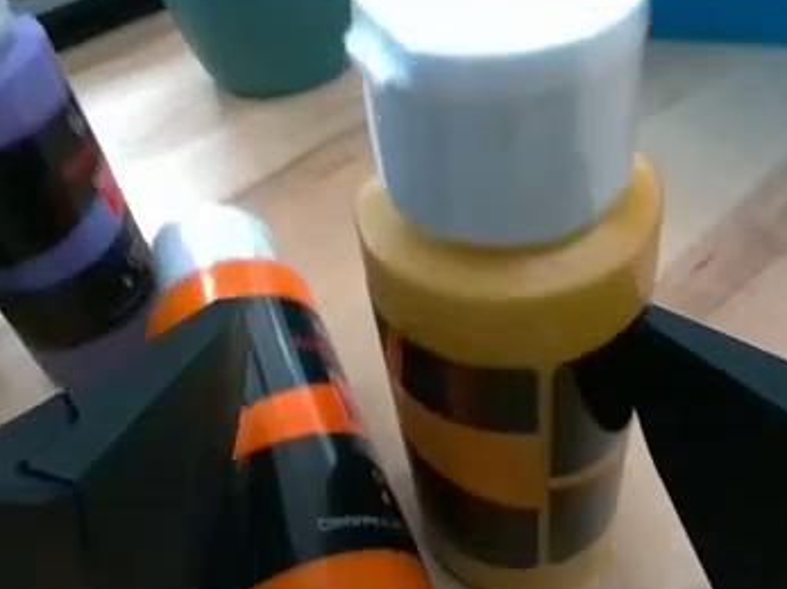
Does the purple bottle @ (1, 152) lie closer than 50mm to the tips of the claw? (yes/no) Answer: no
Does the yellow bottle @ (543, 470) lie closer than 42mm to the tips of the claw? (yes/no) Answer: yes
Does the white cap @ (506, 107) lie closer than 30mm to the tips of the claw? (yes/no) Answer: no
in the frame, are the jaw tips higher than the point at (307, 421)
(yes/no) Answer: yes
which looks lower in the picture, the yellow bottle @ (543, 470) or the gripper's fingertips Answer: the yellow bottle @ (543, 470)
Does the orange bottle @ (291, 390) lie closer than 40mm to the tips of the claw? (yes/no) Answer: yes
